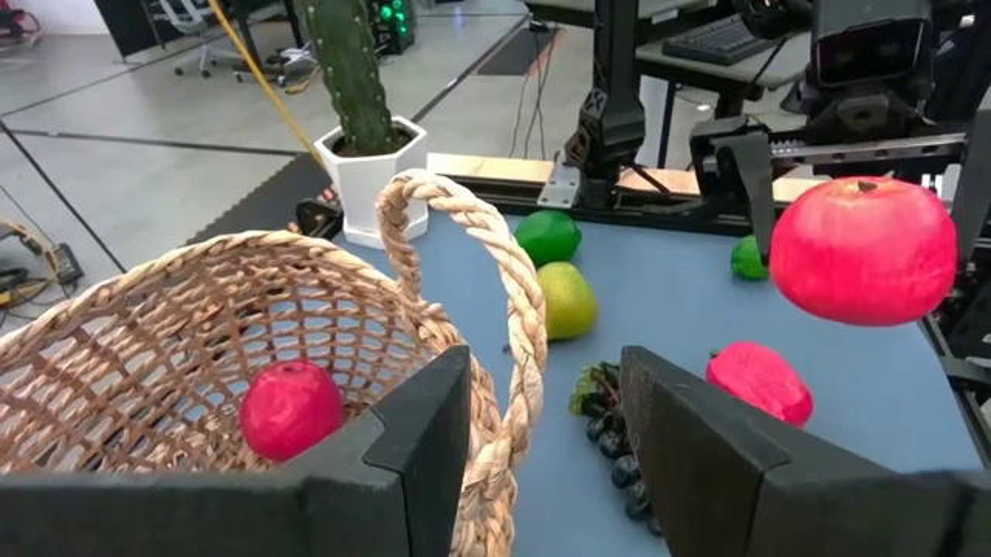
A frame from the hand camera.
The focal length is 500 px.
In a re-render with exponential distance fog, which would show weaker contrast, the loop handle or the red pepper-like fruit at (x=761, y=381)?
The red pepper-like fruit
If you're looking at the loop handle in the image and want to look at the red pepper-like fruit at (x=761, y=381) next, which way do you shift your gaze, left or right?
Right
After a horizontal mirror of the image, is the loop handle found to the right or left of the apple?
Right
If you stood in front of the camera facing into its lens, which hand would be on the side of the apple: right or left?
Left
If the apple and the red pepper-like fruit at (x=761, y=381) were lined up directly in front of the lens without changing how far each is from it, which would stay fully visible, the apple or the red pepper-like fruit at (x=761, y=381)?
The apple
